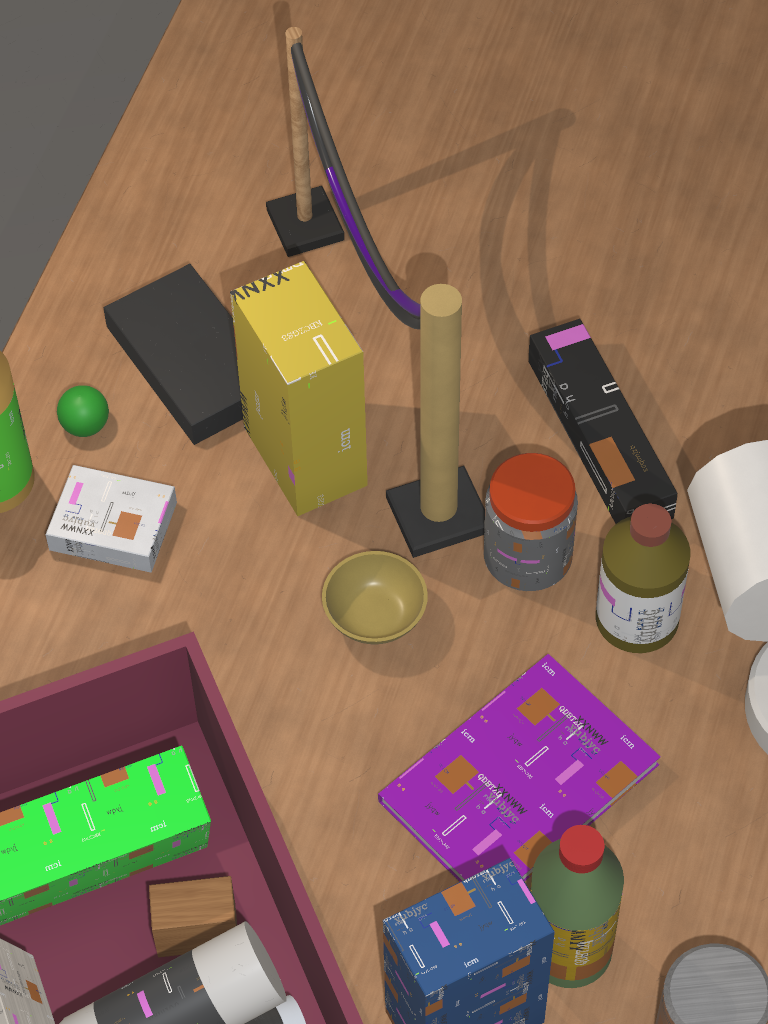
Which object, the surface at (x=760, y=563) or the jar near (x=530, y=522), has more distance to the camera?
jar near (x=530, y=522)
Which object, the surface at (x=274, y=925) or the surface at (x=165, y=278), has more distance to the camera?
surface at (x=165, y=278)
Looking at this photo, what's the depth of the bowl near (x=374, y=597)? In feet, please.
6.5
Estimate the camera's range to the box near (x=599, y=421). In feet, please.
6.7
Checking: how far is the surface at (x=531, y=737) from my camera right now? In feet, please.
6.3
